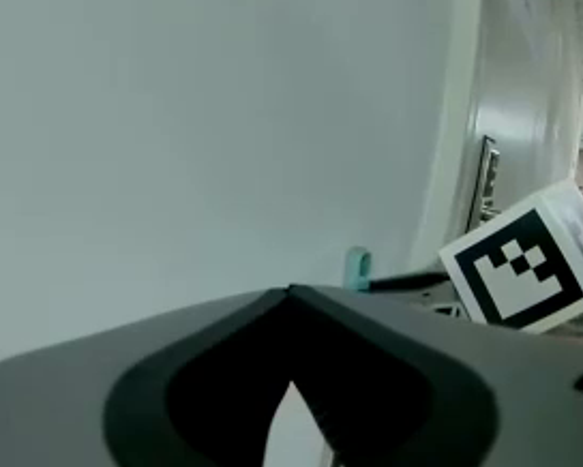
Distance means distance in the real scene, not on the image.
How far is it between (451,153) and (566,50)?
1890mm

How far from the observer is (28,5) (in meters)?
0.089

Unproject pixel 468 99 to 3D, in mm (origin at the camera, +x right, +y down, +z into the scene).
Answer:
(212, -146, 331)

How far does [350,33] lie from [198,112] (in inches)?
5.55

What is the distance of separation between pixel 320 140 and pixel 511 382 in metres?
0.198

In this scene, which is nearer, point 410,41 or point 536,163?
point 410,41

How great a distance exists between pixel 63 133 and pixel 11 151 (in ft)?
0.079

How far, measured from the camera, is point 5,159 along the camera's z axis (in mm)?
111

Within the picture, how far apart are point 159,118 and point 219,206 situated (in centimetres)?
6.4

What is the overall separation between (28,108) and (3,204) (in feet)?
0.146

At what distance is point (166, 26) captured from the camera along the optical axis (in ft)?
0.429

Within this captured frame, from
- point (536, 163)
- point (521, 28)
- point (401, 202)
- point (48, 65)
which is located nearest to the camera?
point (48, 65)

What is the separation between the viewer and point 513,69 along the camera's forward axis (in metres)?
0.512

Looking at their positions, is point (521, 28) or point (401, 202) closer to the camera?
point (401, 202)

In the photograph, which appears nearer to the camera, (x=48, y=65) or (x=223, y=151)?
(x=48, y=65)

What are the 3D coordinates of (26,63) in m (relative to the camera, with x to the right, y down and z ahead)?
(-0.114, -0.063, 0.100)

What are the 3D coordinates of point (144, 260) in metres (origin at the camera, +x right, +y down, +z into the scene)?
(-0.079, 0.017, 0.173)

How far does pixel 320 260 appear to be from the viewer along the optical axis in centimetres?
27.6

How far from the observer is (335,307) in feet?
0.326

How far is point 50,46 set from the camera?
0.338 ft

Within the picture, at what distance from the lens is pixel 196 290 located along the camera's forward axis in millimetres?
202

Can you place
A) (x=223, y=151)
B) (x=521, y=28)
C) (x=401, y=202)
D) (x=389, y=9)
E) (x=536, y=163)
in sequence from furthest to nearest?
1. (x=536, y=163)
2. (x=521, y=28)
3. (x=401, y=202)
4. (x=389, y=9)
5. (x=223, y=151)

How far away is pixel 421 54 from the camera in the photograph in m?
0.285
